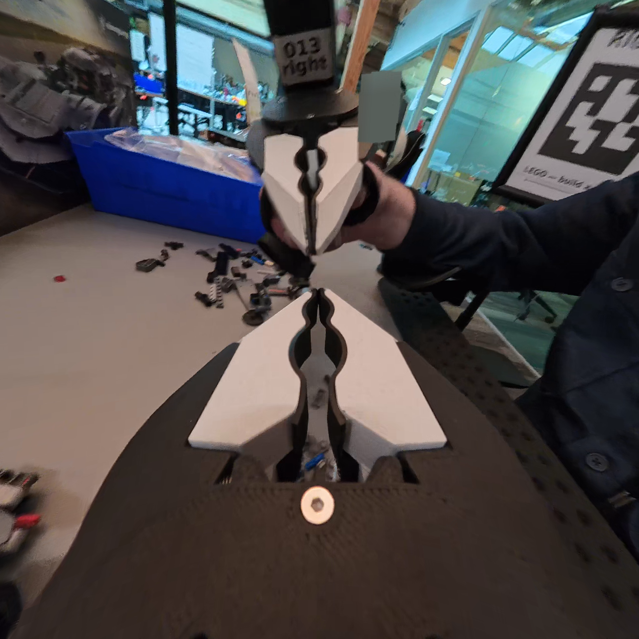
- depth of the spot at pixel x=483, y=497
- The camera is 2.1 in from the spot at pixel x=483, y=497.
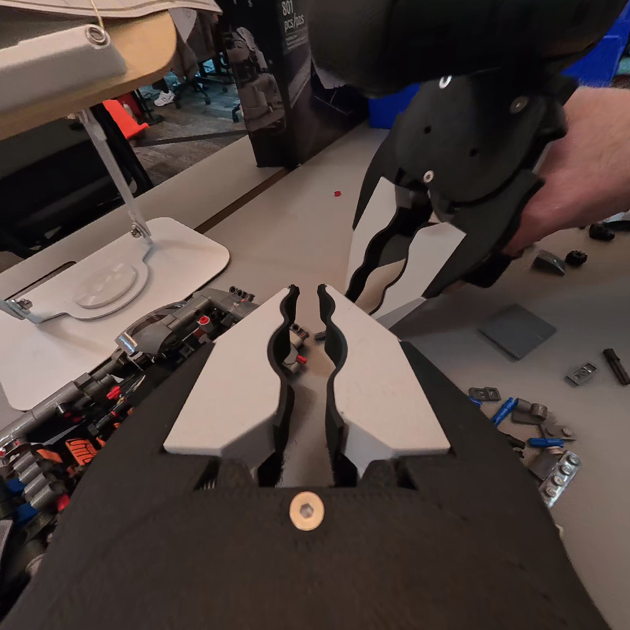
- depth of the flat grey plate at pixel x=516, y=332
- The camera is 8.2 in from the flat grey plate at pixel x=516, y=332.
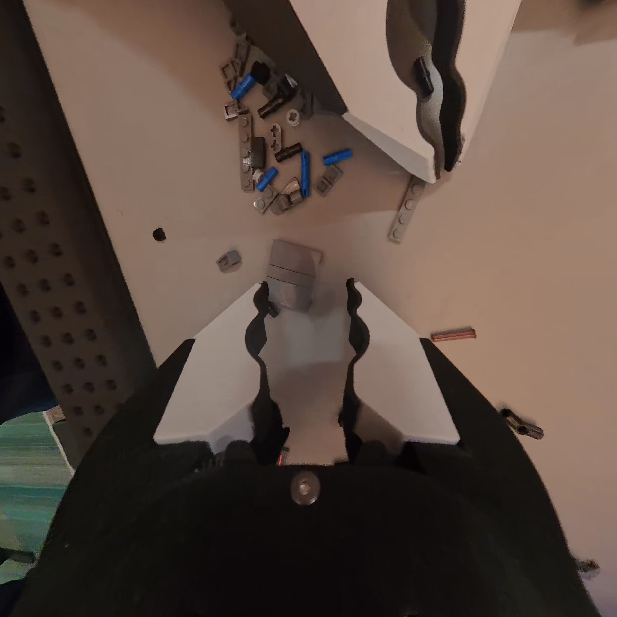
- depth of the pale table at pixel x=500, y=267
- The camera is 5.7 in from the pale table at pixel x=500, y=267.
